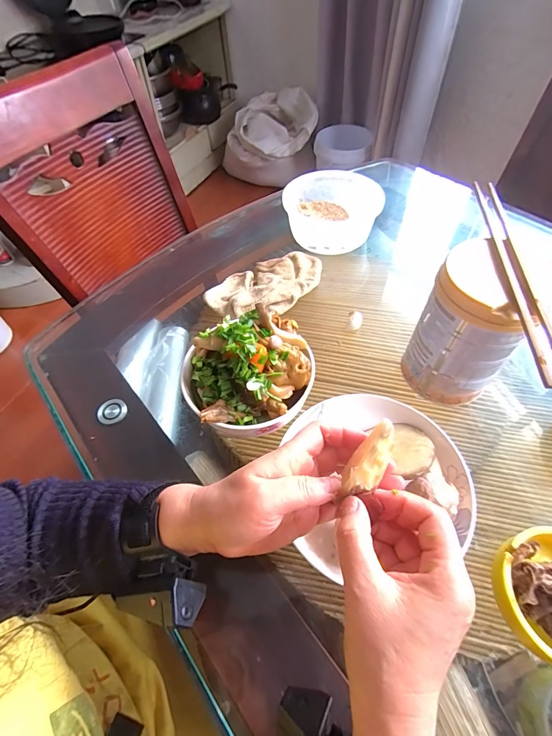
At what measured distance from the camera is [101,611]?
0.442 meters

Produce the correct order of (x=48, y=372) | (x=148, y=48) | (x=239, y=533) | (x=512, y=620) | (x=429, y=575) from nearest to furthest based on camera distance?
(x=429, y=575), (x=239, y=533), (x=512, y=620), (x=48, y=372), (x=148, y=48)

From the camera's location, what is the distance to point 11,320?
1.607 m

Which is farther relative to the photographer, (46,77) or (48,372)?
(46,77)

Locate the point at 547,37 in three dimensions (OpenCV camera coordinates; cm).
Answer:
(92.3, -112.2, 118.6)

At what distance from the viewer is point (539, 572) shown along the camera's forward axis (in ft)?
0.953

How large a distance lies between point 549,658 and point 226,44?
2.633 metres

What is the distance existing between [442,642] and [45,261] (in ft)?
2.448

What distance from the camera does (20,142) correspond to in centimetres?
57.6

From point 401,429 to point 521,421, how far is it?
0.745ft

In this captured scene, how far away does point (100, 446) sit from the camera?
413 millimetres

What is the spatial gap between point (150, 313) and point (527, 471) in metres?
0.566

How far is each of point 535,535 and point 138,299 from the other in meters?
0.561

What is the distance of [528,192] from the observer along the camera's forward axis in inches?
32.44

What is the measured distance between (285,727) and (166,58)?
2407 mm

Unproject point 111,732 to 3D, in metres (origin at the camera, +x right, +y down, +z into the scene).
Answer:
(-0.151, 0.335, 0.321)

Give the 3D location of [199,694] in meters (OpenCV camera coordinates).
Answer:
(-0.098, 0.419, 0.448)

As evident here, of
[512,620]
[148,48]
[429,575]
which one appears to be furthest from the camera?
[148,48]

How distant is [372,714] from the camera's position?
18.2 cm

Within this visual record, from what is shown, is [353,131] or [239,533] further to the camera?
[353,131]

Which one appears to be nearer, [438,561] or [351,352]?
[438,561]

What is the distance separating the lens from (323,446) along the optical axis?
0.280m

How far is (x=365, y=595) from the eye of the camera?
199 millimetres
